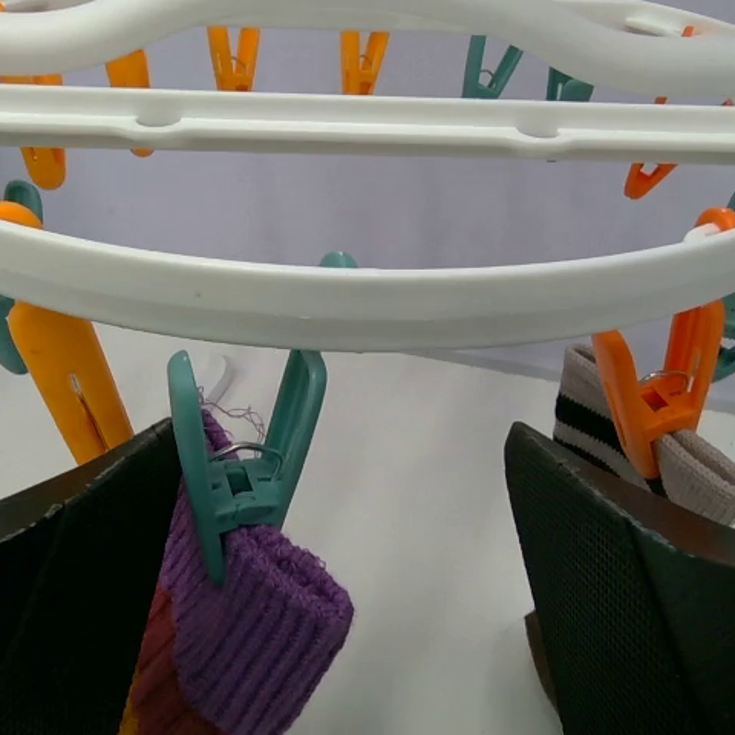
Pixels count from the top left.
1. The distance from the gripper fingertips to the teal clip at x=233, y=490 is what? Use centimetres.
Around 3.2 centimetres.
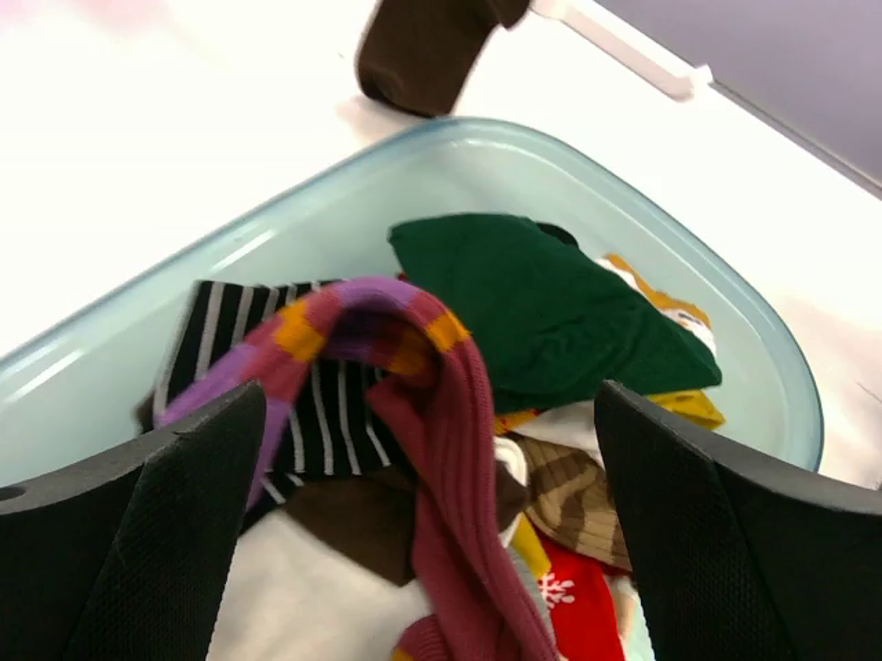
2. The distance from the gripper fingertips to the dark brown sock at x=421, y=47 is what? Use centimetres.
Around 30.9 centimetres.
